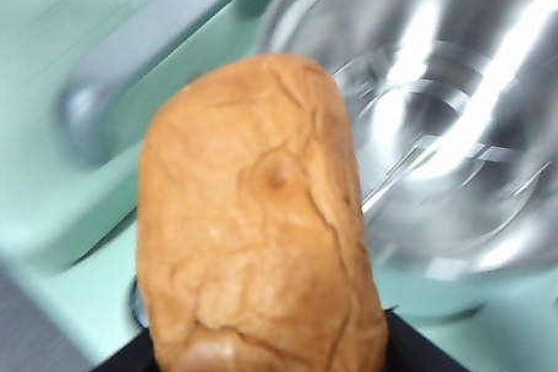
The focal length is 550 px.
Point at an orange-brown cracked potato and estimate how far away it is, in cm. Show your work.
Position in the image: (269, 332)
Opposite edges: (147, 302), (368, 262)
Apparent span = sqrt((368 - 147)**2 + (302 - 262)**2) = 225 px
Actual span ~ 4.2 cm
Depth = focal length * actual span / apparent span = 550 * 4.2 / 225 = 10.3 cm
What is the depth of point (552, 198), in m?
0.23
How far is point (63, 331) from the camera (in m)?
0.31
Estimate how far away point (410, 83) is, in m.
0.27
